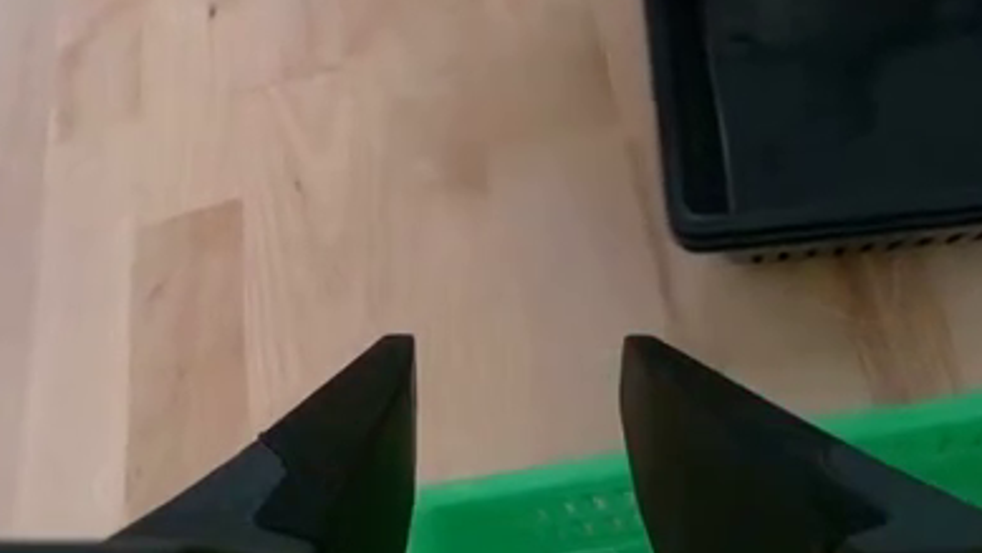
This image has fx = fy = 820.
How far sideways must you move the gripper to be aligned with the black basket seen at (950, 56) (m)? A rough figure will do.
0.14 right
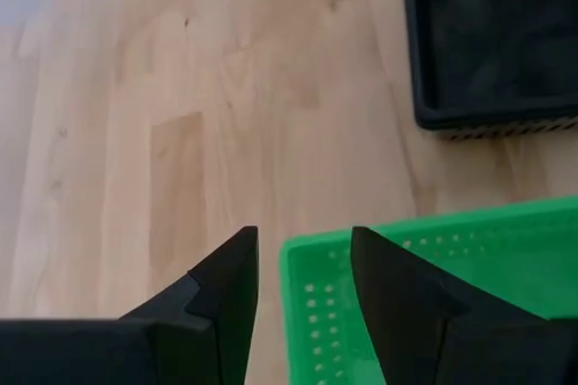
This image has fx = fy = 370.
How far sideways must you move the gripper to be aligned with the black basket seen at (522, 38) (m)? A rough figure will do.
0.14 right
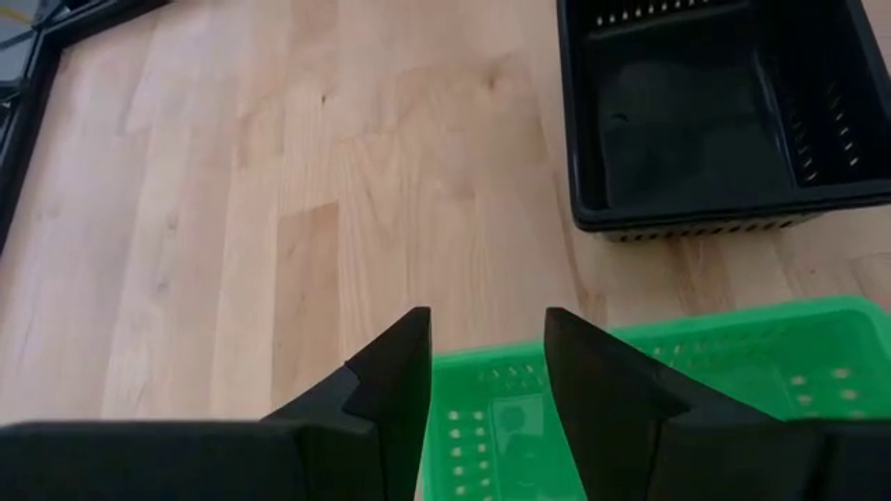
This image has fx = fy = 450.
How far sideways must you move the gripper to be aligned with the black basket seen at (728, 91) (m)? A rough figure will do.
0.14 right
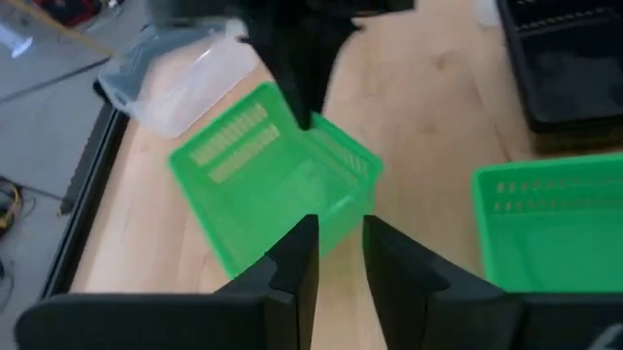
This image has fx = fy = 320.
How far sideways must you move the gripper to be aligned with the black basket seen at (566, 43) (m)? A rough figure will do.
0.22 right
